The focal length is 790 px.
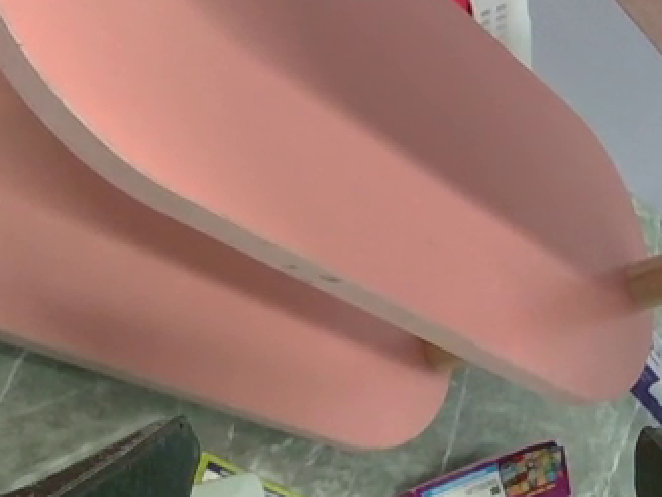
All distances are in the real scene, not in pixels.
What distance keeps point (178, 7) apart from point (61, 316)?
181 millimetres

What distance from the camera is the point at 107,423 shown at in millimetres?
429

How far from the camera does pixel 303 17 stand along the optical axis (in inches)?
13.04

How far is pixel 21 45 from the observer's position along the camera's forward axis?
0.808 feet

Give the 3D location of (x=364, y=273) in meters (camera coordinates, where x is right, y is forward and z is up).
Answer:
(0.013, 0.309, -0.010)

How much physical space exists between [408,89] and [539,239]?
0.104 meters

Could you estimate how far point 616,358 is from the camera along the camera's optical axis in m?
0.416

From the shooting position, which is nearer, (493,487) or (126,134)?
(126,134)

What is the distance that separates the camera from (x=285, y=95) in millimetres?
310

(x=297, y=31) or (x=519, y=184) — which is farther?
(x=519, y=184)

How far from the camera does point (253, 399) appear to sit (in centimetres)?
45.8

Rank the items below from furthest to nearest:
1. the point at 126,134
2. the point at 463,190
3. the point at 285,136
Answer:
1. the point at 463,190
2. the point at 285,136
3. the point at 126,134

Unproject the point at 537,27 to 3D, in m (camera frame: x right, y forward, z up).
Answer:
(0.196, 0.752, 0.207)

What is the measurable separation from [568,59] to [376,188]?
0.526 metres

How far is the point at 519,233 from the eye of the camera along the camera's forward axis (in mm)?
390

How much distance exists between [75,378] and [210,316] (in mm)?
78

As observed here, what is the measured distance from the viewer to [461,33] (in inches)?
16.12

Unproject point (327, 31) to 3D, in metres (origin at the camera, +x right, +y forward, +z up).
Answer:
(0.000, 0.338, 0.088)

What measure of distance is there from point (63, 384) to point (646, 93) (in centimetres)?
63.7

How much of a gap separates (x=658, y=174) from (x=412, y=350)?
50.7 cm

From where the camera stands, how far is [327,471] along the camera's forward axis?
50.9cm

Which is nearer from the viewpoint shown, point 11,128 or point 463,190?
point 463,190

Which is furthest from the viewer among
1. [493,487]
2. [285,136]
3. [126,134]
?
[493,487]
